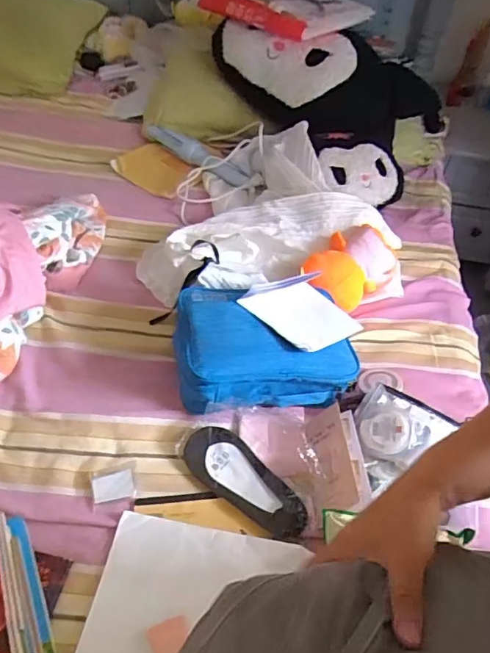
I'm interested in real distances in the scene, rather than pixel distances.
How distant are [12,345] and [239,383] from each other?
37.3cm

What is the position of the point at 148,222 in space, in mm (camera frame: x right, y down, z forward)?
(-202, -216, 1075)

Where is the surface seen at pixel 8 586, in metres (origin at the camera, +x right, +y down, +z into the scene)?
(-0.269, 0.297, 0.572)

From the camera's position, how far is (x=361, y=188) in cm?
103.9

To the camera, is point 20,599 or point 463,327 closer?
point 20,599

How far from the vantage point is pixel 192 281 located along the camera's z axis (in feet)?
2.75

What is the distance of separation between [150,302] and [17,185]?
1.609 ft

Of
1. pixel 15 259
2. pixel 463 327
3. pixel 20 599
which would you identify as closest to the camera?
pixel 20 599

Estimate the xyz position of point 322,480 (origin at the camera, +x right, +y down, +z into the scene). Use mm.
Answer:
(109, 214, 685)

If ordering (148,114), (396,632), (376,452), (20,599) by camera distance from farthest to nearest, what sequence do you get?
1. (148,114)
2. (376,452)
3. (20,599)
4. (396,632)

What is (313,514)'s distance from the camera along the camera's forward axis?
26.92 inches

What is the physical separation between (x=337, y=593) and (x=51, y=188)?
1.09 meters

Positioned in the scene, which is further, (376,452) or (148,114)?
(148,114)

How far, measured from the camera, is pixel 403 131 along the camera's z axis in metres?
1.19

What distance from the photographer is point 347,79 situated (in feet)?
3.31

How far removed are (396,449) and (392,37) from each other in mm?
1061

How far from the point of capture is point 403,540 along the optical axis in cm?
36.0

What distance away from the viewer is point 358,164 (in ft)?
3.42

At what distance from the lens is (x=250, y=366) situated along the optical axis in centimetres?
72.3

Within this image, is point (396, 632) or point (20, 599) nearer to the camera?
point (396, 632)

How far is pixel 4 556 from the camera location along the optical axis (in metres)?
0.59

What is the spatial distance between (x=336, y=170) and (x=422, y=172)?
0.999 ft

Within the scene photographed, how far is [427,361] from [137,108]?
945 millimetres
